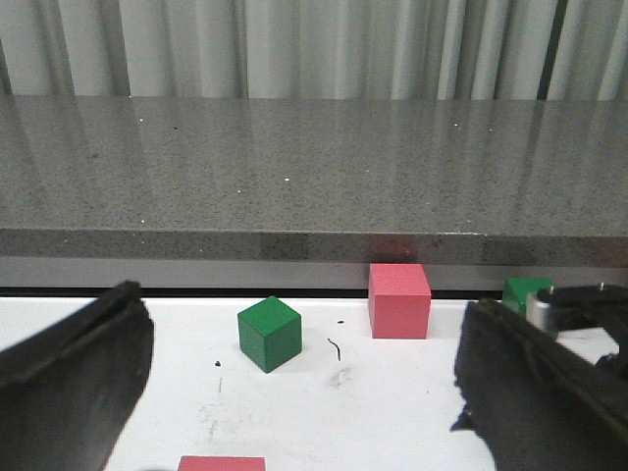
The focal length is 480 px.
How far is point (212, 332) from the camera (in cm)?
54.1
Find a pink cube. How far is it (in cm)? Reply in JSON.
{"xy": [399, 293], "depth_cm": 50.6}
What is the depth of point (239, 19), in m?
1.10
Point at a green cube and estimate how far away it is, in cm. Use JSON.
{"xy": [269, 326], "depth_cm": 47.7}
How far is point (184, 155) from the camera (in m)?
0.78
